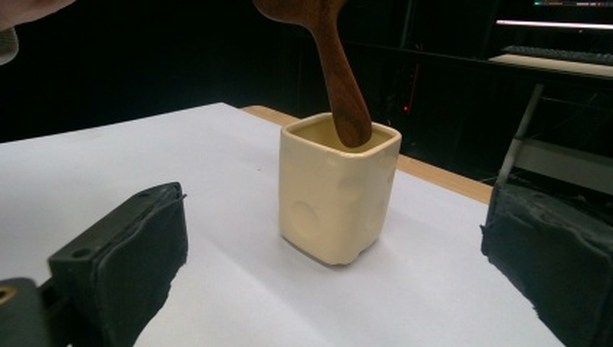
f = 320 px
### Say how far the surface at column 417, row 103 is from the surface at column 389, row 87.
8.5 inches

### Do you think the surface at column 573, row 41 or the surface at column 315, row 208 is closer to the camera?
the surface at column 315, row 208

### How far does the surface at column 417, row 103 lie from the point of view of this shot?
74.0 inches

### Camera distance of the surface at column 389, row 87?
71.0 inches

### How far does the surface at column 291, row 155 lie from the point of view of this shot?
9.7 inches

